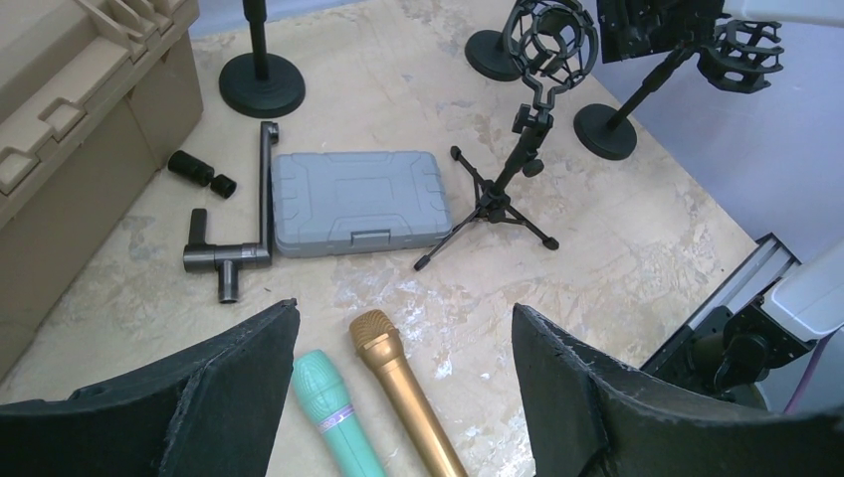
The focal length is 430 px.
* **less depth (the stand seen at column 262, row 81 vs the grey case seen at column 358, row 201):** the grey case
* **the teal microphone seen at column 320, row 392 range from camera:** 38.5 cm
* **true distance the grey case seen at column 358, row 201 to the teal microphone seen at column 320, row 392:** 20.5 cm
